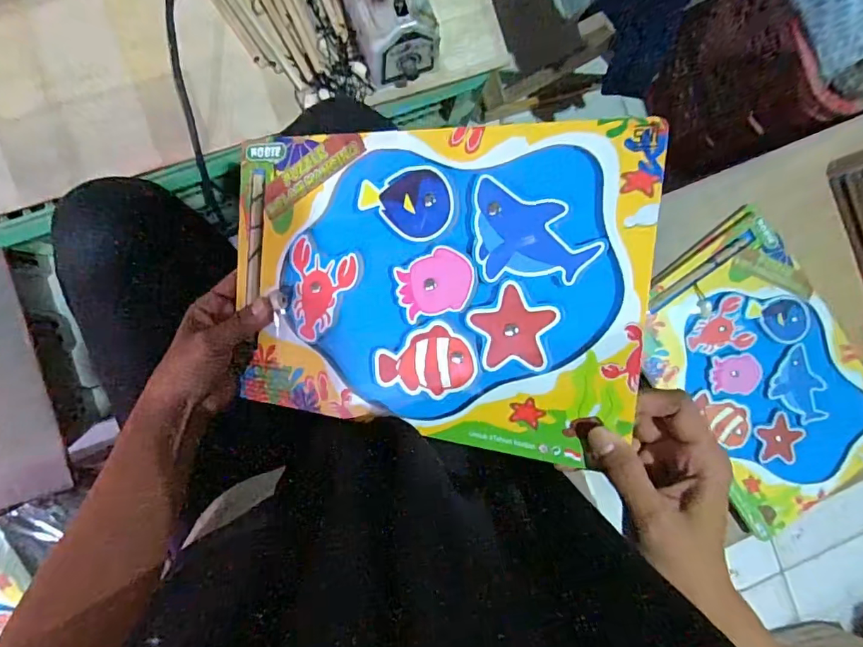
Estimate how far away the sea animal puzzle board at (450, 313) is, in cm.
33.7
